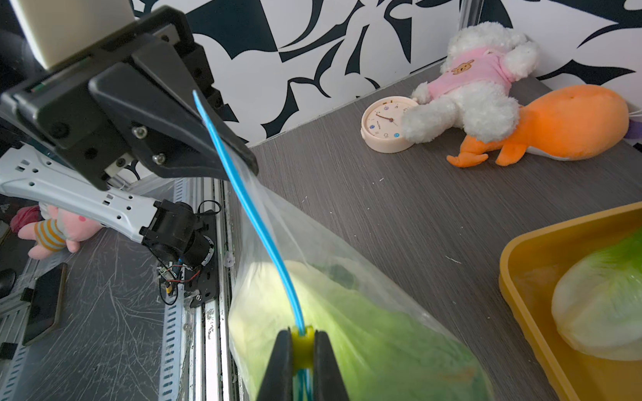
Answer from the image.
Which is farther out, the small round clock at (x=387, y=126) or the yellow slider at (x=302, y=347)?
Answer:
The small round clock
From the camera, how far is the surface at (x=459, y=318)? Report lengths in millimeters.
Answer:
376 millimeters
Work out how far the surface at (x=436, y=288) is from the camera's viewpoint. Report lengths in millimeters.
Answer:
402 millimeters
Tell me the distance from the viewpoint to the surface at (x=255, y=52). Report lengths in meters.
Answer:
0.585 meters
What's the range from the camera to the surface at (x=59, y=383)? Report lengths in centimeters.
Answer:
47.5 centimeters
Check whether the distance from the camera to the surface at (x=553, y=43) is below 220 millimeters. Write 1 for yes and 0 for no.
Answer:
0
